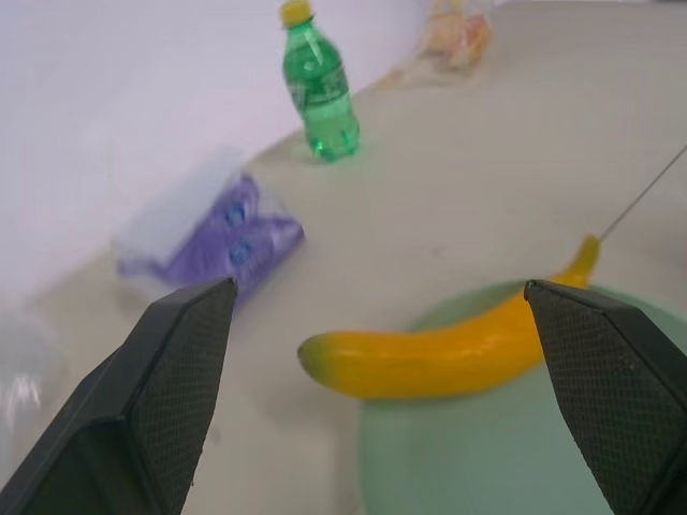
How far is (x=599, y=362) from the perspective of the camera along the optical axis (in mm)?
75

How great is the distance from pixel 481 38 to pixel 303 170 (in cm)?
29.8

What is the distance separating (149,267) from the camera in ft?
1.07

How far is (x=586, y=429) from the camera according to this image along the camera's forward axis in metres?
0.08

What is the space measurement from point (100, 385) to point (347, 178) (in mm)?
408

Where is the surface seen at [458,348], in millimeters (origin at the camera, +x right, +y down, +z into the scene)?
(60, 46, 221)

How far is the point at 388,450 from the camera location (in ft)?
0.73

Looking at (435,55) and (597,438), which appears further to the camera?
(435,55)

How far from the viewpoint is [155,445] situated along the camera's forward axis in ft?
0.20

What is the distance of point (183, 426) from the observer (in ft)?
0.23

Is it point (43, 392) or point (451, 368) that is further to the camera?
point (43, 392)

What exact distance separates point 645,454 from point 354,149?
453 millimetres

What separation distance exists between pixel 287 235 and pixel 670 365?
32.1cm

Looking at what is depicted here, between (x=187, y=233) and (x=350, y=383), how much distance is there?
0.20 m

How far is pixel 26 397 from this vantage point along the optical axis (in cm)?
30.9

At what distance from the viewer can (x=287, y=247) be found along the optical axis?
368mm

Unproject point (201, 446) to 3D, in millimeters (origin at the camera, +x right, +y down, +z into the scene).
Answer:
(-26, 35, 78)

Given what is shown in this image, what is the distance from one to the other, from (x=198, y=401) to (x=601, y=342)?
7.3cm

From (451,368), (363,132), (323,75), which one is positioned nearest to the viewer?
(451,368)

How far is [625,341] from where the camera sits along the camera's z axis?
69mm

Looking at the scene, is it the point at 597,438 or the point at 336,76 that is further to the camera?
the point at 336,76

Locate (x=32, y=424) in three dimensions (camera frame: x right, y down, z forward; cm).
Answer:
(-24.0, 12.8, 32.5)

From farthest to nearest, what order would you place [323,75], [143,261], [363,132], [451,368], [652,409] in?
[363,132], [323,75], [143,261], [451,368], [652,409]
